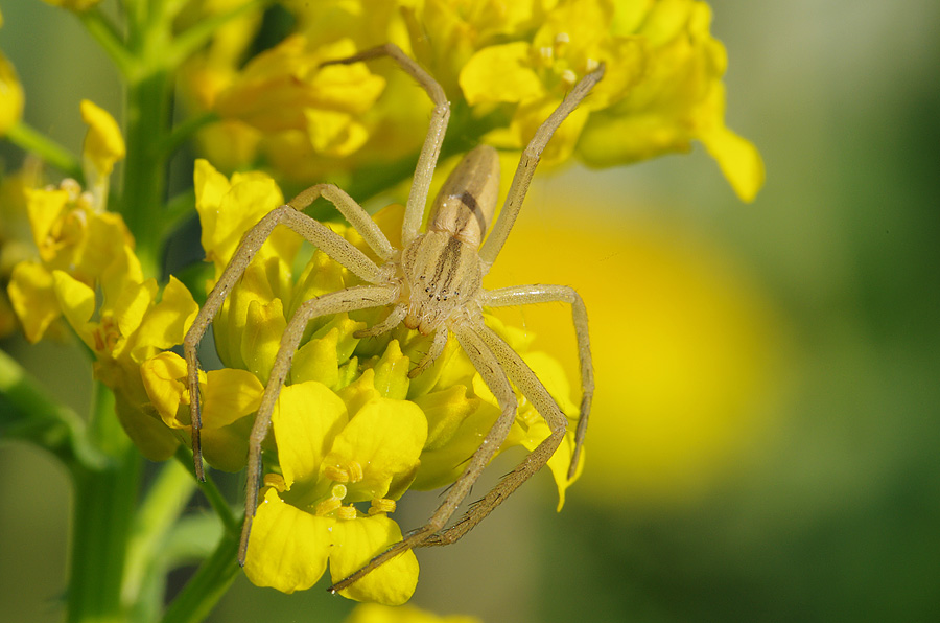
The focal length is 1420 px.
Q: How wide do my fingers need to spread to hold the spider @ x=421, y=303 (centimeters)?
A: Roughly 1.7 centimeters.
